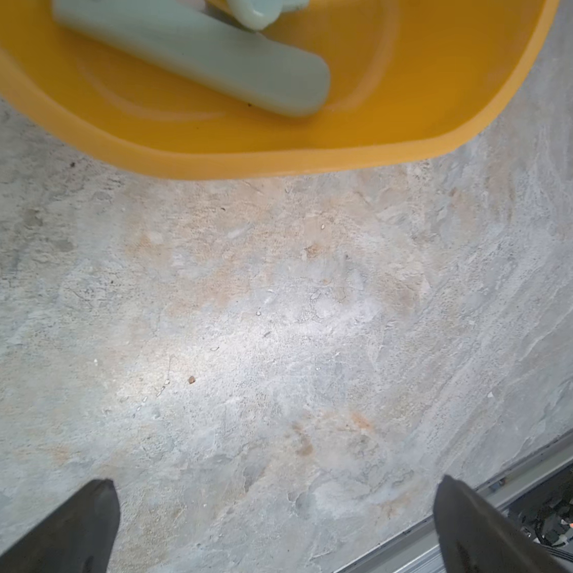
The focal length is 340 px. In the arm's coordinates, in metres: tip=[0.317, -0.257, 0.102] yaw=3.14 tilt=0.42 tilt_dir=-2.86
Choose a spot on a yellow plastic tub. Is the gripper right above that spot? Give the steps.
Yellow plastic tub: at (429, 43)
Going straight down, the gripper lands at: (209, 345)
Error right in the picture ≈ 0.088 m
Error up in the picture ≈ 0.119 m
Picture right, in the arm's axes = (cos(yaw), sin(yaw)) = (cos(3.14), sin(3.14)) = (-1.000, 0.002)
Picture up, in the arm's axes = (-sin(yaw), cos(yaw)) = (-0.002, -1.000)
Move = error right * picture right + error up * picture up = 0.088 * (-1.000, 0.002) + 0.119 * (-0.002, -1.000) = (-0.088, -0.119) m
Goal = tip + move = (0.317, -0.257) + (-0.088, -0.119) = (0.229, -0.376) m
Length of the move = sqrt((-0.088)^2 + (-0.119)^2) = 0.148 m
Lined up (within 0.02 m)? 0.148 >= 0.02, so no
